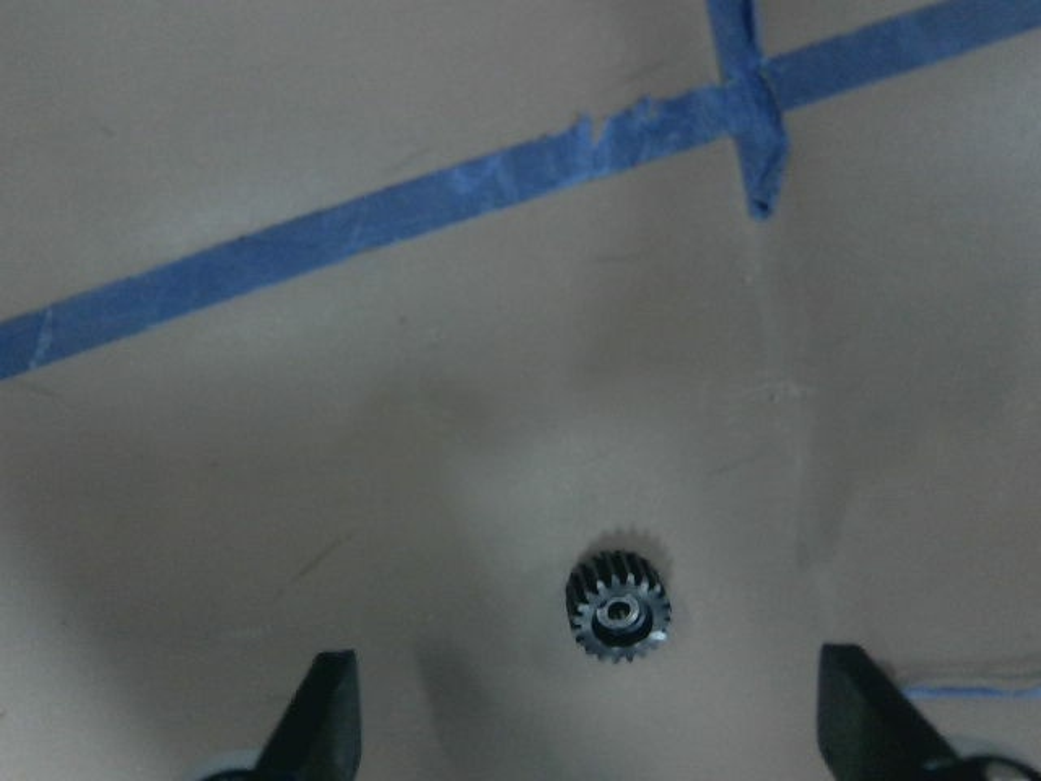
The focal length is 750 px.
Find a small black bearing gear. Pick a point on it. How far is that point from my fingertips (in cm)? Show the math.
Where the fingertips would meet: at (583, 663), depth ≈ 16.0 cm
Small black bearing gear: at (620, 610), depth ≈ 16.3 cm
Ahead = object depth - fingertip depth = 16.3 - 16.0 = 0.3 cm
Right of the fingertips ≈ 0.8 cm
Down from the fingertips ≈ -1.0 cm
Total distance = √(ahead² + right² + down²) = √(0.3² + 0.8² + (-1.0)²) = 1.3 cm
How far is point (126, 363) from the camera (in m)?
0.14
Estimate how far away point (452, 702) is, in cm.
17.3
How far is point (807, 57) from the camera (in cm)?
13.5
